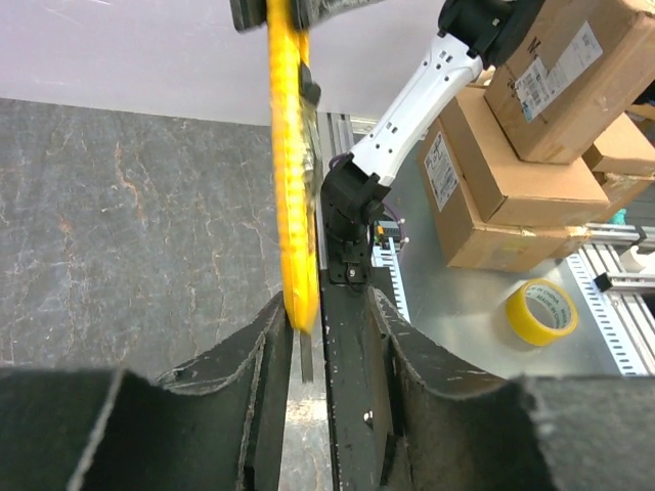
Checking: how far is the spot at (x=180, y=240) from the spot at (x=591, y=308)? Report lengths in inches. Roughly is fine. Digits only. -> 27
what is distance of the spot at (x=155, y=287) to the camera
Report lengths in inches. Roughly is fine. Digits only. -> 22
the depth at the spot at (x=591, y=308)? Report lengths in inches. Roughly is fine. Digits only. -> 27
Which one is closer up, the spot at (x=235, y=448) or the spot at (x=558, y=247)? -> spot at (x=235, y=448)
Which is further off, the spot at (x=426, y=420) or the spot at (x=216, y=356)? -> spot at (x=216, y=356)
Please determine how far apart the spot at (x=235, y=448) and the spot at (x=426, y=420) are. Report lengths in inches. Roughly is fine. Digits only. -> 1
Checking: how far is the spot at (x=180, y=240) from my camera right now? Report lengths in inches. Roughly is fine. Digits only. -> 24
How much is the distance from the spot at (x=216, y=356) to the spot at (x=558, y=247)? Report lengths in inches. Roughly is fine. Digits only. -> 29
